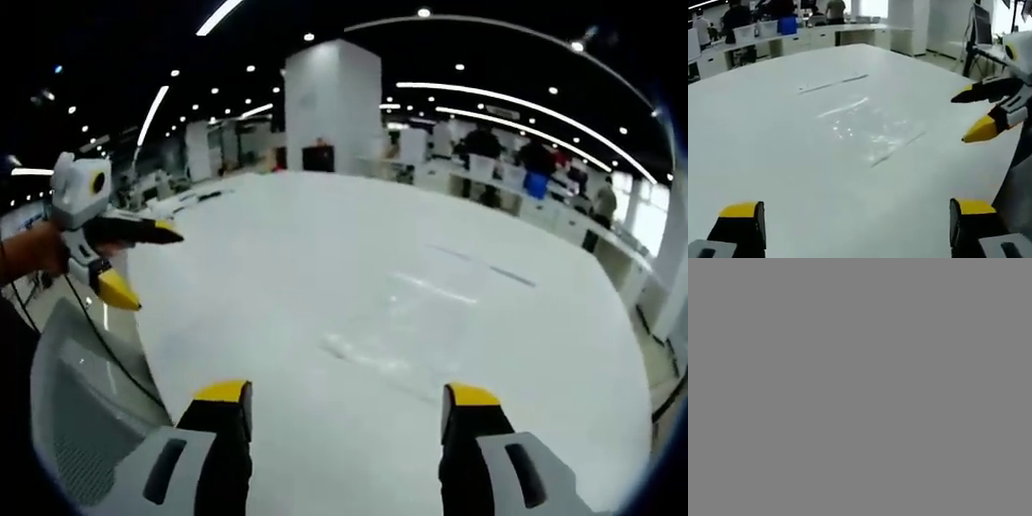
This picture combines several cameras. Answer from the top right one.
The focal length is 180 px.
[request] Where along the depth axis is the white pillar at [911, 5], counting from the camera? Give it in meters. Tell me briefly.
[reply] The white pillar at [911, 5] sits 3.754 meters from the camera.
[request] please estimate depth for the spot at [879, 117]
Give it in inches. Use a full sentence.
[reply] From the lens, the spot at [879, 117] is about 18.1 inches away.
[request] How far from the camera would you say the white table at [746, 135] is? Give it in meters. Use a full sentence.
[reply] Along the camera's viewing axis, the white table at [746, 135] is 0.382 meters out.
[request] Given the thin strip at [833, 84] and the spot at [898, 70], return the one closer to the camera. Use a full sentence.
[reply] Between the thin strip at [833, 84] and the spot at [898, 70], the one closer to the camera is the thin strip at [833, 84].
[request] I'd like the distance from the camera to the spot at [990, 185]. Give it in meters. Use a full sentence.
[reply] The spot at [990, 185] has a depth from the camera of 0.276 meters.
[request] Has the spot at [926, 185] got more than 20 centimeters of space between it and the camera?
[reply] Yes
